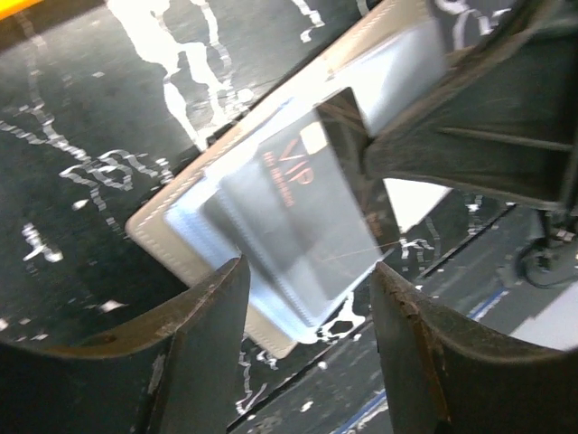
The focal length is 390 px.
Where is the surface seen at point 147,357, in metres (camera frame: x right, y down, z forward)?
(-0.022, 0.022, 0.061)

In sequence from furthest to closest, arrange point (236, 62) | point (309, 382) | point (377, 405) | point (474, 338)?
point (377, 405), point (309, 382), point (236, 62), point (474, 338)

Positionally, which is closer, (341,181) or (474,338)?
(474,338)

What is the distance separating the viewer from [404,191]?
197 millimetres

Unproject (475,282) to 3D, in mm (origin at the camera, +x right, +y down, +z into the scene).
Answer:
(136, 48, 274)

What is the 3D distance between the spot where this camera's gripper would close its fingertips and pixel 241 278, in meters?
0.028

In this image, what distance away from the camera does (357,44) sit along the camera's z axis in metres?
0.167

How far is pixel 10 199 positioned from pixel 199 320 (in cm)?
8.7

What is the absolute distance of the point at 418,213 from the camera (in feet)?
0.700

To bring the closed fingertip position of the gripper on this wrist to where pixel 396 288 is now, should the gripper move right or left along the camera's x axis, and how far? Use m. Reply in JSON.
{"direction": "right", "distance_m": 0.024}

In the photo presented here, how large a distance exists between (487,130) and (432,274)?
130mm

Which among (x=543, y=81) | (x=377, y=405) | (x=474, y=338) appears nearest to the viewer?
(x=474, y=338)

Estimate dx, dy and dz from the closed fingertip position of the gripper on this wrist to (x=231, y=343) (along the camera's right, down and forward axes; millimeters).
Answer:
(-24, 18, -33)

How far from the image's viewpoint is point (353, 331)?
9.03 inches

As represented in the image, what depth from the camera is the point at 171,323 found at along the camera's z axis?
0.087 metres

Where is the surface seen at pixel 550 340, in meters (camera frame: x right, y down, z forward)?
(0.258, 0.121, 0.364)

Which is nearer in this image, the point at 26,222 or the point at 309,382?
the point at 26,222

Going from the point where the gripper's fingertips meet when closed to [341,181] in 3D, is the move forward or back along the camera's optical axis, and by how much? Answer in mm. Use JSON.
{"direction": "forward", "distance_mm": 29}

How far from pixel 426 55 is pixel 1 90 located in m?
0.168

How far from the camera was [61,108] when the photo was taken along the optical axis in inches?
5.11

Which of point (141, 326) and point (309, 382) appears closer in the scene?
point (141, 326)

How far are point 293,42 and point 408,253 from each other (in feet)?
0.446

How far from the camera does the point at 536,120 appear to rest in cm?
13.5

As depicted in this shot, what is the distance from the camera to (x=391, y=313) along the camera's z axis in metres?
0.102

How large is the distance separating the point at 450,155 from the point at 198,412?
0.131 meters

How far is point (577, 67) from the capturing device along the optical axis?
120 millimetres
